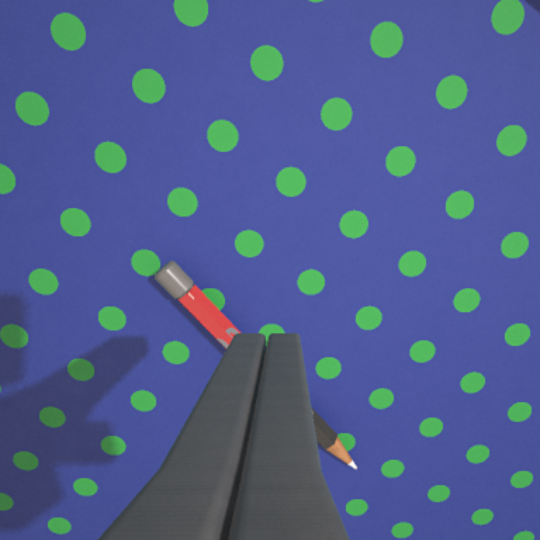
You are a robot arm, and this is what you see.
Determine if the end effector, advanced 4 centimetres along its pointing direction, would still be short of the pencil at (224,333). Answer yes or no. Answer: Yes.
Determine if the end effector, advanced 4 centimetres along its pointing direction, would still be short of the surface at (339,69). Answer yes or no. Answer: Yes.
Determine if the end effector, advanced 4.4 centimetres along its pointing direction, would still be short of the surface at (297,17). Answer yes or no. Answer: Yes.
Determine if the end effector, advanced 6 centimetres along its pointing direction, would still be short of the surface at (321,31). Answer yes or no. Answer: Yes.
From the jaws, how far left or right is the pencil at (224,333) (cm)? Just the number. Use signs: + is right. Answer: -2.5
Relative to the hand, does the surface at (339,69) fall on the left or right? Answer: right
